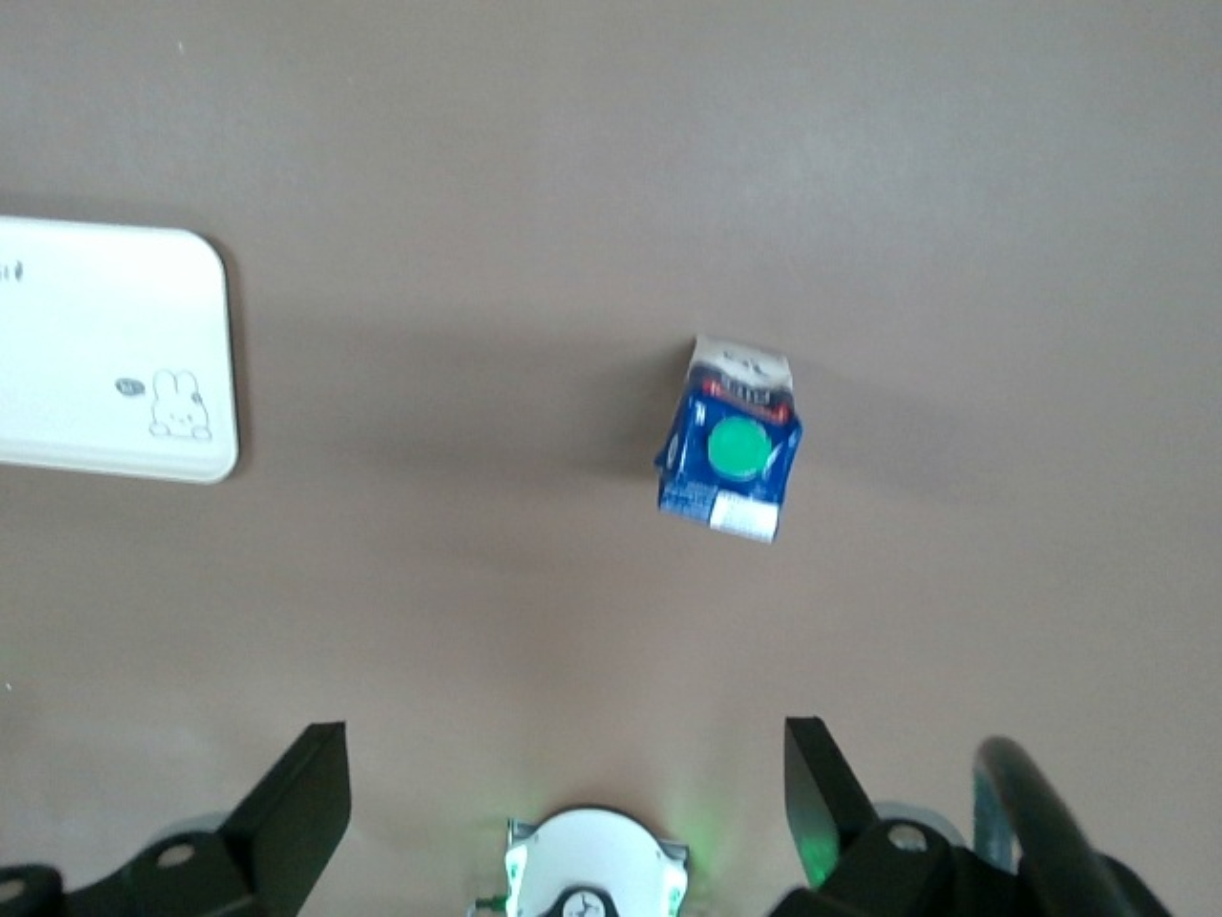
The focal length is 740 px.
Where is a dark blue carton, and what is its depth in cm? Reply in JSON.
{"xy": [722, 463], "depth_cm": 42.6}
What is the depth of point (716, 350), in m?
0.559
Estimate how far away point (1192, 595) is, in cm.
62.3
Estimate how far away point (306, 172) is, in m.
0.595
